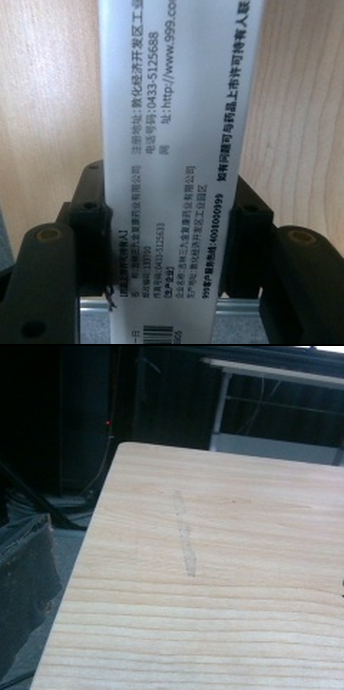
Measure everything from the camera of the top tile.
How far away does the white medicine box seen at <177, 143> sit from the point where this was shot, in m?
approximately 0.067 m
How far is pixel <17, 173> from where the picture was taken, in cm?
approximately 20.1 cm
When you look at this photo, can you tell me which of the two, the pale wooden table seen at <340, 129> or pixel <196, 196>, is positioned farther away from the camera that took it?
the pale wooden table seen at <340, 129>
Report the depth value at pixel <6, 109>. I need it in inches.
approximately 7.2 in
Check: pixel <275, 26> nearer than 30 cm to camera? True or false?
true
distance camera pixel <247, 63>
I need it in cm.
approximately 6.2 cm
